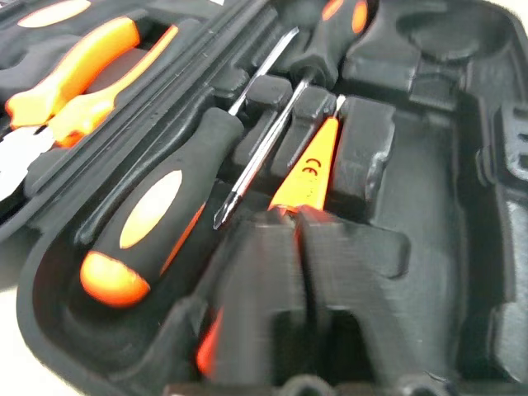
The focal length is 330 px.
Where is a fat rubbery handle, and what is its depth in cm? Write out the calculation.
Position in the image: (153, 219)
Endpoints: (135, 188), (193, 226)
Size in pixels = √((193 − 135)² + (226 − 188)²) = 69 px
Real size ≈ 2.2 cm
Distance = focal length × real size / size in pixels = 330 × 2.2 / 69 = 10.5 cm
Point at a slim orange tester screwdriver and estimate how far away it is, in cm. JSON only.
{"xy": [308, 173], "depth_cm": 10.9}
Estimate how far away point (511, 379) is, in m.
0.076
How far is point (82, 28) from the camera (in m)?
0.164
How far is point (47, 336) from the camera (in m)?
0.078
